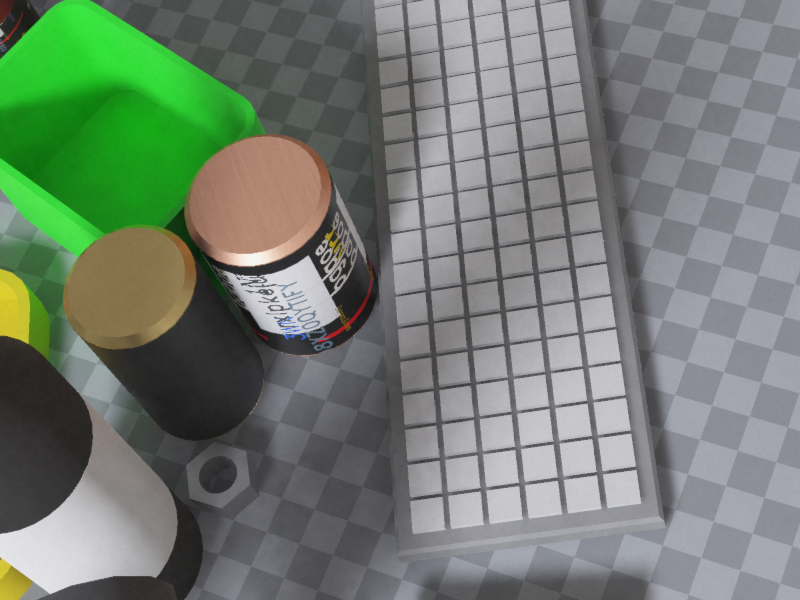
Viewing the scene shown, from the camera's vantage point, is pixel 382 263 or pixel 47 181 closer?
pixel 382 263

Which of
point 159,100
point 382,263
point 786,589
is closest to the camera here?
point 786,589

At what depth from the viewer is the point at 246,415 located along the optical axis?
0.837 metres

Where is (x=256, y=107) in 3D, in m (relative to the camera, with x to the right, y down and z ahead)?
(-0.084, -0.113, 0.935)

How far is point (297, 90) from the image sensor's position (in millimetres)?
935

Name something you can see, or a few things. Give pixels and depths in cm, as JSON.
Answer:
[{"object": "nut", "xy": [211, 466], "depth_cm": 82.5}, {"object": "keyboard", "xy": [501, 281], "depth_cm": 83.3}]

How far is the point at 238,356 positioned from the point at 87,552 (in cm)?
13.9

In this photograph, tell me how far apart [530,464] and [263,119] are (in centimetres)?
27.8

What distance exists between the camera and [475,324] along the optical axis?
0.821 metres

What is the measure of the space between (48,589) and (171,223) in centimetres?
19.0

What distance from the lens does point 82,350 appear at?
0.884 m

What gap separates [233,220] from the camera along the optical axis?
0.769 m

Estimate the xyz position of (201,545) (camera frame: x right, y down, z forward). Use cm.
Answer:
(-10.1, 12.5, 81.3)

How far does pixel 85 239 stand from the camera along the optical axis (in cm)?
83.9

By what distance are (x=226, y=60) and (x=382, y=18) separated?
10.1 cm

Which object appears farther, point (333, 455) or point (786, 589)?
point (333, 455)

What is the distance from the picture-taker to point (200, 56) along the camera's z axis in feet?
3.154

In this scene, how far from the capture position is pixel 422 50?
908mm
